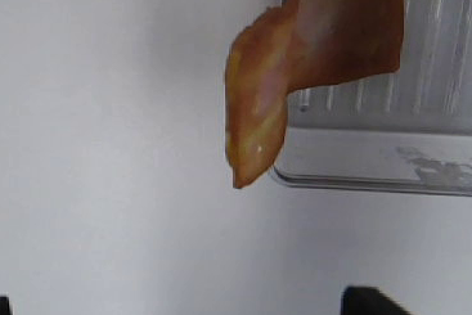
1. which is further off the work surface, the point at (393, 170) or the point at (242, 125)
point at (242, 125)
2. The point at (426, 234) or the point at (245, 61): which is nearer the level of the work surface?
point at (426, 234)
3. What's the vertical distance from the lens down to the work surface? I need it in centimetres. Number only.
24.8
